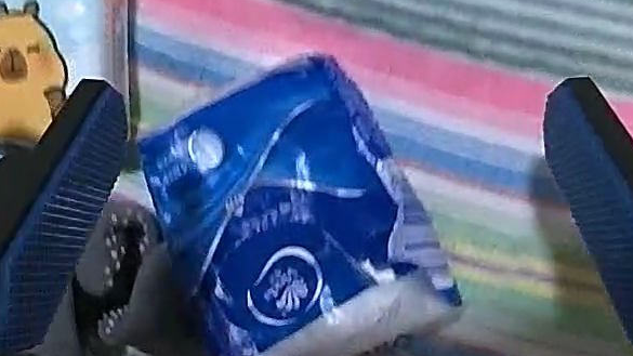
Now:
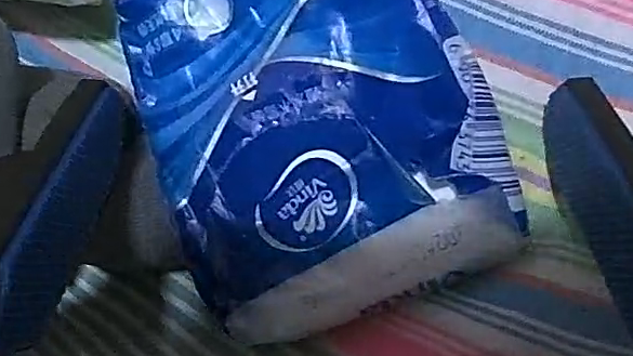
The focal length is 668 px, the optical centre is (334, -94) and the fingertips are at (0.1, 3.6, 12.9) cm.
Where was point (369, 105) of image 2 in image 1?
[325, 213]
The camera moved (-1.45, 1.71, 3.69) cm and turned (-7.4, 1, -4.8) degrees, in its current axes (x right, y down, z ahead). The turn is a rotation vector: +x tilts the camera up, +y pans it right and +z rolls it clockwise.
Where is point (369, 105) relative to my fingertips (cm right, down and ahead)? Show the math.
Match in image 1: (325, 213)
Lens distortion: significant, but it mostly cancels in the depth
Without the rotation = (325, 213) rotated by (7.4, -1, 4.8) degrees = (293, 112)
Disparity in x = 293 - 369 = -76 px
Pixels from centre = 293 - 334 = -41 px
Depth = (focal length * move right - pixels from centre * move ahead) / disparity = (668 * (-1.45) - (-41) * 3.69) / (-76) = (-968.6 - (-151.29)) / (-76) = -817.31 / (-76) = 10.8 cm
Right of the camera = (x - centre x) * depth / focal length = (369 - 334) * 10.8 / 668 = 0.6 cm
Down from the camera = (y - centre y) * depth / focal length = (105 - (-94)) * 10.8 / 668 = 3.2 cm
Offset = (right, down, depth) - fingertips = (0.6, 3.2, 10.8) - (0.1, 3.6, 12.9) = (0.5, -0.4, -2.1) cm
Is that point where the fingertips would close? yes
